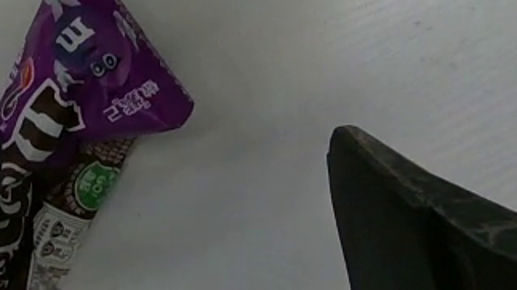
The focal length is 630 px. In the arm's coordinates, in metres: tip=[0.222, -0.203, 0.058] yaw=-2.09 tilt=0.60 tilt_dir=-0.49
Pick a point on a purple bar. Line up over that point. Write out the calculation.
Purple bar: pixel (76, 103)
Where the gripper would land: (162, 126)
Error right in the image ≈ -0.024 m
Error up in the image ≈ 0.001 m
Image right, in the arm's axes = (cos(yaw), sin(yaw)) = (cos(-2.09), sin(-2.09)) = (-0.496, -0.868)
Image up, in the arm's axes = (-sin(yaw), cos(yaw)) = (0.868, -0.496)
Move = error right × image right + error up × image up = -0.024 × (-0.496, -0.868) + 0.001 × (0.868, -0.496) = (0.013, 0.020) m
New position = tip + move = (0.222, -0.203) + (0.013, 0.020) = (0.235, -0.183) m
Length of the move = √(0.013² + 0.020²) = 0.024 m
Lined up before moving (within 0.02 m)? 0.024 ≥ 0.02, so no
